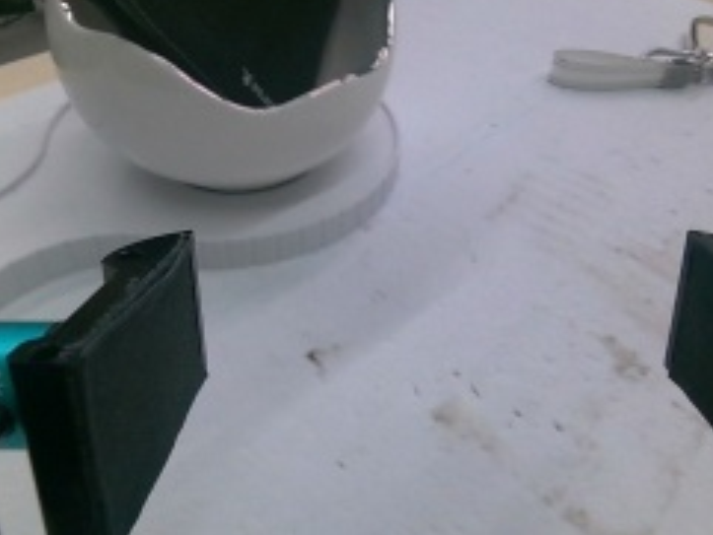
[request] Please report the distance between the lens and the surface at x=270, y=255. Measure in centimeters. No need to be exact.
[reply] 26 centimeters
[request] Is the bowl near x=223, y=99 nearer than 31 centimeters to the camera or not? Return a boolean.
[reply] true
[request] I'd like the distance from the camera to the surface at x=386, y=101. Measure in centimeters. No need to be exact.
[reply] 37 centimeters
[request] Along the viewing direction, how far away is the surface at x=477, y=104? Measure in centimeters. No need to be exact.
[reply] 37 centimeters
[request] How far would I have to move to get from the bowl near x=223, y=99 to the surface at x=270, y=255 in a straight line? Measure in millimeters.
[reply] 71 millimeters
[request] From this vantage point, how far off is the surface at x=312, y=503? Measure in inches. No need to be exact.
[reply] 8 inches
